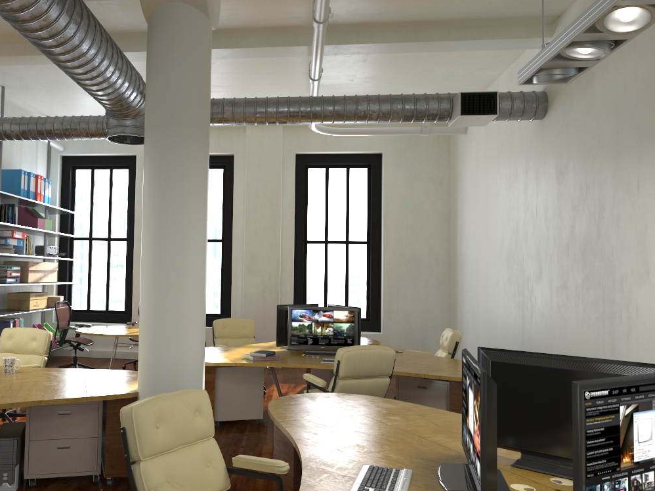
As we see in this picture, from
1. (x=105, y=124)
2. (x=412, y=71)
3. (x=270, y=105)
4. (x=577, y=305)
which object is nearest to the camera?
(x=577, y=305)

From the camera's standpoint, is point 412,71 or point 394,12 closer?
point 394,12

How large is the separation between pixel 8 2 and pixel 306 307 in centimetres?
453

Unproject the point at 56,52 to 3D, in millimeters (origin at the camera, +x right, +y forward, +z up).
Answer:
(-2062, 4173, 1488)

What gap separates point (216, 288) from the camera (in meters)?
17.4

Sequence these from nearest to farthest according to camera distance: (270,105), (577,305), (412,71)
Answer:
(577,305)
(270,105)
(412,71)

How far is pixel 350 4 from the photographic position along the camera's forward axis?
6132 millimetres

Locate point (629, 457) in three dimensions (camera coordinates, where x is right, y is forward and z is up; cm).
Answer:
(112, 247, -80)

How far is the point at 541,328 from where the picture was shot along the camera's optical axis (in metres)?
7.07

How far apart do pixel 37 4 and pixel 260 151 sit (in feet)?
23.7

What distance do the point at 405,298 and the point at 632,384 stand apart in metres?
8.44

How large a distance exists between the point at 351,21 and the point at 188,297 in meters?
3.86

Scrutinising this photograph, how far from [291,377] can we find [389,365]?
4167 mm

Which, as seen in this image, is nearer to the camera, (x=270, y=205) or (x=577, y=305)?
(x=577, y=305)

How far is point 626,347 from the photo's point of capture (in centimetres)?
538

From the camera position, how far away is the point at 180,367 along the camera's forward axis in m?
4.18

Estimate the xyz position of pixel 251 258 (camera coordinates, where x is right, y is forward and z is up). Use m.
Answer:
(-1.38, 10.59, -0.25)

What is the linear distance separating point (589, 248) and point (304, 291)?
19.4 ft

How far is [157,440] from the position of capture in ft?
9.01

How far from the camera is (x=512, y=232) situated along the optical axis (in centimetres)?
797

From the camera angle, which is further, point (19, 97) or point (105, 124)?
point (19, 97)

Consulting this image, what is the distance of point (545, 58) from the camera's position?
357cm

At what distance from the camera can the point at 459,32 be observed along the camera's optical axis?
6854mm
